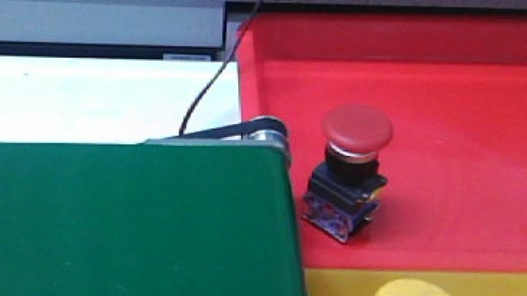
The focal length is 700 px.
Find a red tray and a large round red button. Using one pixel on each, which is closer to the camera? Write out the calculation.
Red tray: at (511, 165), depth ≈ 47.7 cm
Large round red button: at (358, 129), depth ≈ 38.1 cm
Comparison: 38.1 < 47.7
Closer to the camera: large round red button
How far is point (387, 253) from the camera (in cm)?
38.3
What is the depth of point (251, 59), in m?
0.518
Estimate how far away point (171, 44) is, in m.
0.571
